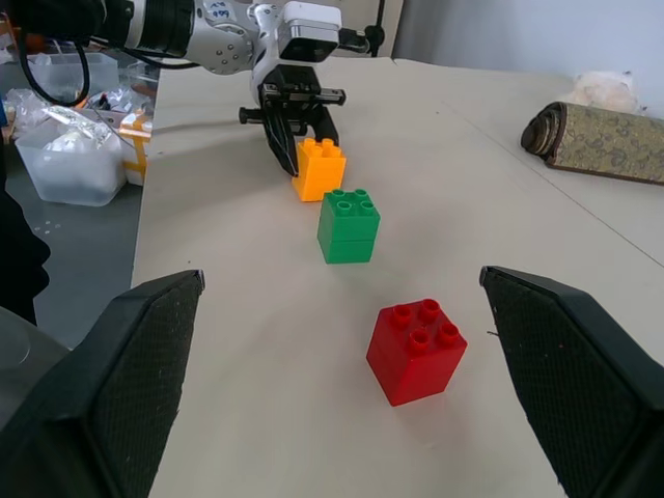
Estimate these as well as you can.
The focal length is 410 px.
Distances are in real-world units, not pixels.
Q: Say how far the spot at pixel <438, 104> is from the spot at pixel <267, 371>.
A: ~0.502 metres
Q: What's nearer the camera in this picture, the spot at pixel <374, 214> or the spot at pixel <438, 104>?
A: Closer: the spot at pixel <374, 214>
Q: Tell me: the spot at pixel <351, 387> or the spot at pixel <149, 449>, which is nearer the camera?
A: The spot at pixel <149, 449> is closest.
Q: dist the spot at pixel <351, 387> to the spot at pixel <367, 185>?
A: Straight line: 0.208 metres.
